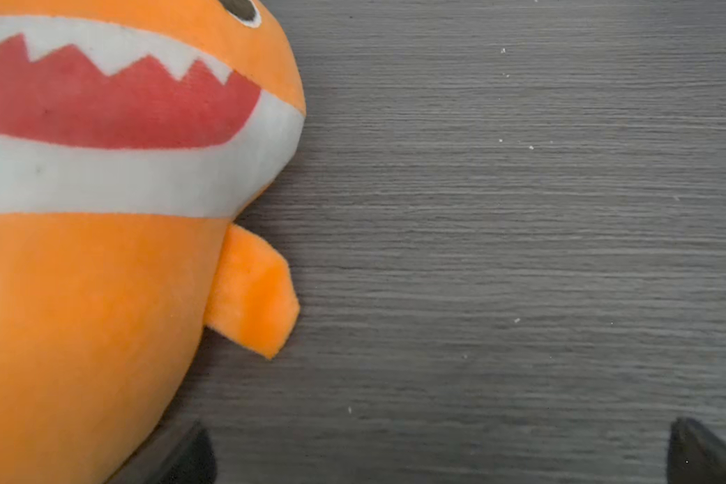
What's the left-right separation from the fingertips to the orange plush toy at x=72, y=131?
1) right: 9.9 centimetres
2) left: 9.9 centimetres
2
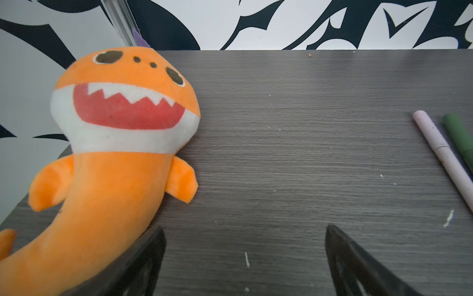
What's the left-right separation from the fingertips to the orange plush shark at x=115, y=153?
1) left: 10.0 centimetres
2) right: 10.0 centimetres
1
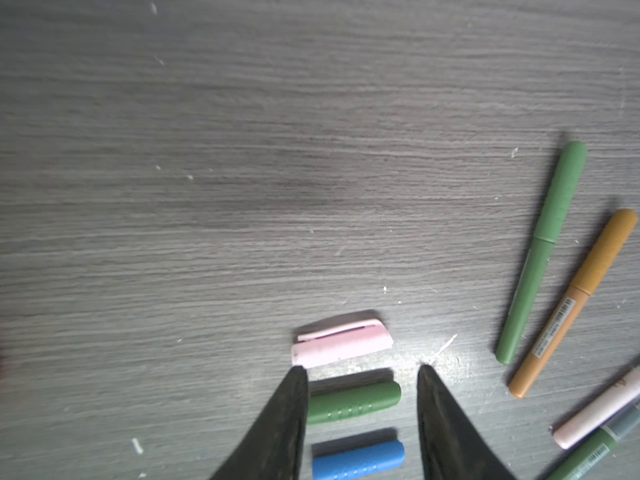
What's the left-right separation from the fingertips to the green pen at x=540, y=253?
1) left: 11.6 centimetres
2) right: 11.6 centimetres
2
